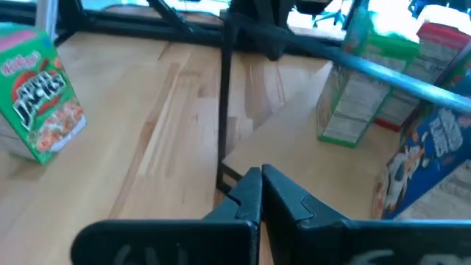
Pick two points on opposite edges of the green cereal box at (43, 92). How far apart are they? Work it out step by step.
Actual size ≈ 13.5 cm
Edges: (43, 31), (43, 163)
Size in the image = 163 − 31 = 132 px
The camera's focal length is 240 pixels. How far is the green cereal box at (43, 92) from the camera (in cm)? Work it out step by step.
Depth = focal length × actual size ÷ size in the image = 240 × 13.5 ÷ 132 = 24.5 cm
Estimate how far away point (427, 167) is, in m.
0.152
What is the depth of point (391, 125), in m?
0.290
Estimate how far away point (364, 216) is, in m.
0.206
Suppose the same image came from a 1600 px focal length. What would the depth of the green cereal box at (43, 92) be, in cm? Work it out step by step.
Depth = focal length × actual size ÷ size in the image = 1600 × 13.5 ÷ 132 = 163.6 cm
